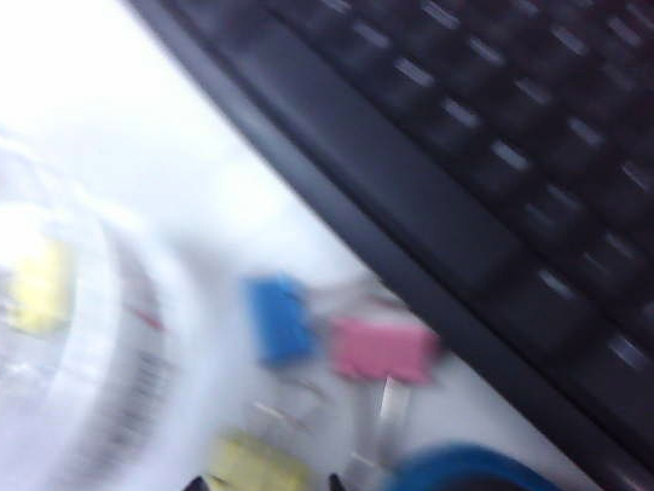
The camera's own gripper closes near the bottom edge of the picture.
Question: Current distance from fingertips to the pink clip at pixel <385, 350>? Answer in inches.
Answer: My estimate: 2.5 in.

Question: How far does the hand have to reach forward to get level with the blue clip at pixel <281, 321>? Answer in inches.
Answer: 2.5 in in the pointing direction.

